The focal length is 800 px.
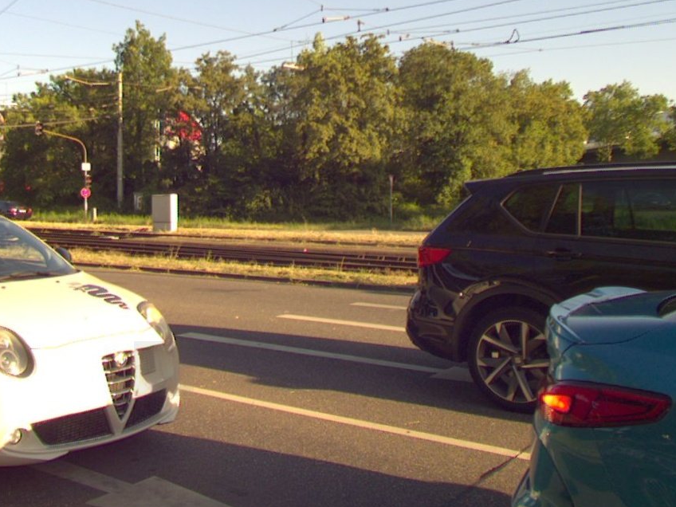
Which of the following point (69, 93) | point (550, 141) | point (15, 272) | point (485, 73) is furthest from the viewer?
point (69, 93)

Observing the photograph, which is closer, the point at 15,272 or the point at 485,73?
the point at 15,272

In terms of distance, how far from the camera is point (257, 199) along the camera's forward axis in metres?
50.5

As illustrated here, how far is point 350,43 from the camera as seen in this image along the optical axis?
48.7m

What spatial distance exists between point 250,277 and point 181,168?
45246mm

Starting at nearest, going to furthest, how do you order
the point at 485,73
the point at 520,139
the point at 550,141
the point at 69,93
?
1. the point at 485,73
2. the point at 520,139
3. the point at 550,141
4. the point at 69,93

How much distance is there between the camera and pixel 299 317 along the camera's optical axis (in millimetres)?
10031

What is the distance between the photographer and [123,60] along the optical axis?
201 feet

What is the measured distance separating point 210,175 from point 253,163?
547 centimetres

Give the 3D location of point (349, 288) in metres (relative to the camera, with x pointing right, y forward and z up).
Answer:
(0.17, 13.56, -0.57)

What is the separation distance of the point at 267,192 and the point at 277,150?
11.3 ft

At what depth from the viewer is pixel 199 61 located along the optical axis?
5550 centimetres

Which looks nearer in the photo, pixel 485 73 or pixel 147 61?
pixel 485 73

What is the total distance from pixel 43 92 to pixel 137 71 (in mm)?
9264

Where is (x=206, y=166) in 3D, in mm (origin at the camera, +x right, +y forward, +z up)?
(-10163, 60850, 6563)

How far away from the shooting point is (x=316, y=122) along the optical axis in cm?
5117

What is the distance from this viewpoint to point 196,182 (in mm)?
58949

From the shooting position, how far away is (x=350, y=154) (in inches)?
1797

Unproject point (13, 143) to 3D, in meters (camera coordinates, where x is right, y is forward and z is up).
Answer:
(-27.36, 63.88, 8.96)

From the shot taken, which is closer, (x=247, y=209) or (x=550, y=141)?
(x=247, y=209)

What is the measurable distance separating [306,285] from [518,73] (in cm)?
7300

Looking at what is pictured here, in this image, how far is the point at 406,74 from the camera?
50.0 m

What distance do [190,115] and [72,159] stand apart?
1177cm
